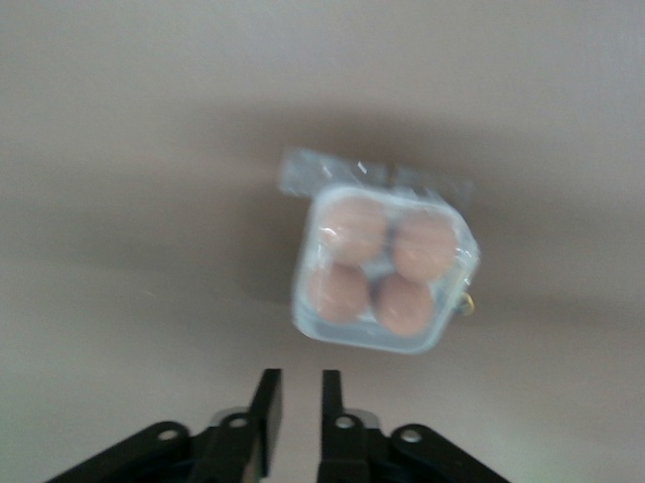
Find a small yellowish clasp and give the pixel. x=467, y=302
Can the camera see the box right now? yep
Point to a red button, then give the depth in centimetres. I don't see any red button in this image.
